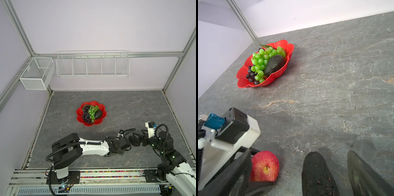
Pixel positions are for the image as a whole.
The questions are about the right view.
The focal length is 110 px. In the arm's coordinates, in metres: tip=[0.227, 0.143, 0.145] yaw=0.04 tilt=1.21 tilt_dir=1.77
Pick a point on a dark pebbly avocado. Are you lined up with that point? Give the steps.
Dark pebbly avocado: pixel (317, 174)
Where the gripper would land if lowered vertically: (321, 172)
Offset right in the picture ≈ -0.006 m
Offset up in the picture ≈ -0.003 m
Picture right, in the arm's axes = (cos(yaw), sin(yaw)) = (cos(0.04), sin(0.04)) = (0.999, 0.040)
Picture up, in the arm's axes = (-sin(yaw), cos(yaw)) = (-0.040, 0.999)
Move = offset right · picture right + offset up · picture up = -0.006 · (0.999, 0.040) + (-0.003) · (-0.040, 0.999) = (-0.006, -0.003) m
New position = tip + move = (0.227, 0.143) + (-0.006, -0.003) = (0.221, 0.140) m
Length of the move = √((-0.006)² + (-0.003)²) = 0.007 m
Lined up (within 0.02 m)? 0.007 < 0.02, so yes
